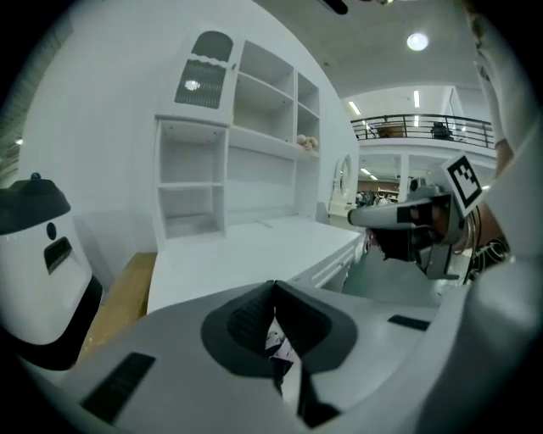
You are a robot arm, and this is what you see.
### So is the spot at x=232, y=225 further from the camera than 1 m, would you say? True or false?
False

### Is it the case that the spot at x=223, y=153 lies farther from the camera than the spot at x=232, y=232? True or false?
False

### Distance between the spot at x=232, y=232 and the spot at x=223, y=153 please
Roughly is fine.
0.39 m

